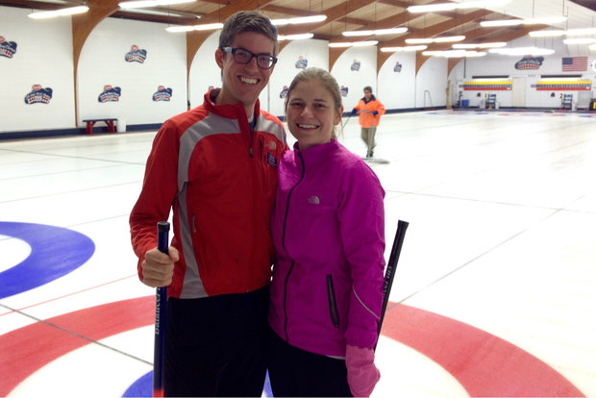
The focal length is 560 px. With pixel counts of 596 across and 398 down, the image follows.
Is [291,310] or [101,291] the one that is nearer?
[291,310]

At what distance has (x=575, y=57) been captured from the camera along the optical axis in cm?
3862

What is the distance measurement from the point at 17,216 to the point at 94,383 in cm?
474

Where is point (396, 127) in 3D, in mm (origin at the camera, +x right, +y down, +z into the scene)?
(4214, -3063, 24062)

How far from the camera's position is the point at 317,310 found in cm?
178

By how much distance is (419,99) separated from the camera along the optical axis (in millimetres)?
39688

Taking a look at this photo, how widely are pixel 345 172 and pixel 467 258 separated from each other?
403cm

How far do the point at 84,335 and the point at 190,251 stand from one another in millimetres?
2102

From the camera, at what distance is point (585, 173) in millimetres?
10867

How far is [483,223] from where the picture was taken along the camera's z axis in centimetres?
682

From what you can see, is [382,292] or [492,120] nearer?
[382,292]

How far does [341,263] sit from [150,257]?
0.59 metres

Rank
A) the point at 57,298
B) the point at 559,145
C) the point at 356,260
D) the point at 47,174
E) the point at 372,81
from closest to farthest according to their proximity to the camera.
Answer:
1. the point at 356,260
2. the point at 57,298
3. the point at 47,174
4. the point at 559,145
5. the point at 372,81

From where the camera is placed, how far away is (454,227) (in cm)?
664

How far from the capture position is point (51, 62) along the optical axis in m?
18.6

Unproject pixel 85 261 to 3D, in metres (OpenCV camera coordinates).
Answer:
(-1.98, 0.58, 5.24)

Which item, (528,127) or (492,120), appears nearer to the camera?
(528,127)

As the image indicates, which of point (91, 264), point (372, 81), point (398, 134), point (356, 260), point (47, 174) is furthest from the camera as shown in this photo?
point (372, 81)

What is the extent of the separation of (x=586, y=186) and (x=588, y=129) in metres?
14.8

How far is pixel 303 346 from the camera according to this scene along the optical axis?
5.86 ft

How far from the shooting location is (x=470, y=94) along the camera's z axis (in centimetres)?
4325

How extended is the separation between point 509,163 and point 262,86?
37.5 feet

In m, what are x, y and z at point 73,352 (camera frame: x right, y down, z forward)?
(-1.34, 0.91, 3.35)
